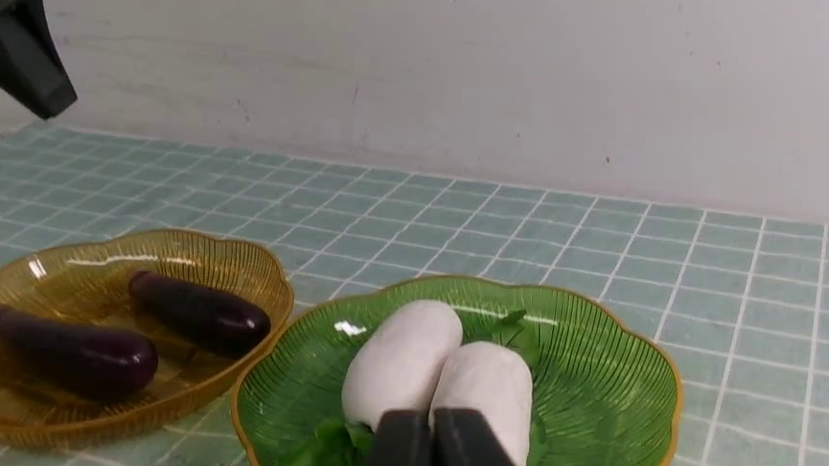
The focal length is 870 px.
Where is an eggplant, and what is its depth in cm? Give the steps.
Pixel: (93, 359)
Edge pixels: (56, 383), (69, 323)
Apparent span = sqrt((69 - 56)^2 + (383 - 323)^2) = 61 px
Real span: about 3.9 cm
Distance = focal length * real span / apparent span = 870 * 3.9 / 61 = 55.6 cm
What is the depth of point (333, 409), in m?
0.538
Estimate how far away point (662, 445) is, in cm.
44.7
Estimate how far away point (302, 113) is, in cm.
94.0
